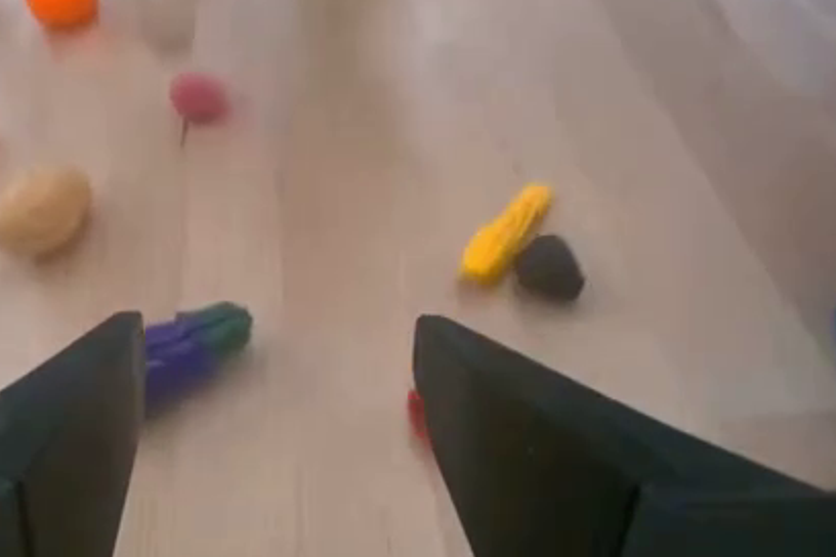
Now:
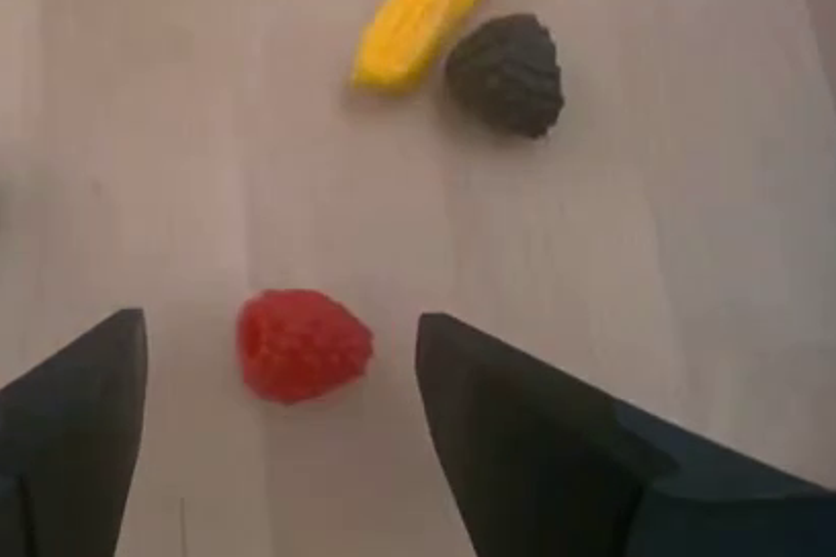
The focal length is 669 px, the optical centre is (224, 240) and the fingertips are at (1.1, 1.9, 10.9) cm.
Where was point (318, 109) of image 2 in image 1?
[441, 296]
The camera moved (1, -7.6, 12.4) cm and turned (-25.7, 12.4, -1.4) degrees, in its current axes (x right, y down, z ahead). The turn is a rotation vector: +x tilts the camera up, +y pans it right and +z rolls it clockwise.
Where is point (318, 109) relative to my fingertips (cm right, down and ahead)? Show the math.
Match in image 1: (441, 296)
Lens distortion: small
With the camera's turn undone = (441, 296) rotated by (25.7, -12.4, 1.4) degrees = (298, -8)
Parallax in y = -8 − 109 = -117 px
Pixels from centre = -8 − 240 = -248 px
Depth = (focal length × move down − pixels from centre × move ahead) ÷ parallax = (669 × (-7.6) − (-248) × 12.4) ÷ (-117) = (-5084.4 − (-3075.2)) ÷ (-117) = -2009.2 ÷ (-117) = 17.2 cm
Right of the camera = (x − centre x) × depth ÷ focal length = (318 − 224) × 17.2 ÷ 669 = 2.4 cm
Down from the camera = (y − centre y) × depth ÷ focal length = (109 − 240) × 17.2 ÷ 669 = -3.4 cm
From the fingertips = (right, down, depth) − fingertips = (2.4, -3.4, 17.2) − (1.1, 1.9, 10.9) = (1.3, -5.3, 6.3) cm
Between the fingers? no
